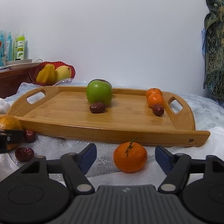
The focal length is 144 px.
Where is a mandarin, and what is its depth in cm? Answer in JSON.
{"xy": [130, 156], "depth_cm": 15.0}
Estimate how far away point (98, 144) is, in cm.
19.8
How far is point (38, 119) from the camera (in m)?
0.195
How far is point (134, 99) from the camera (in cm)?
38.2
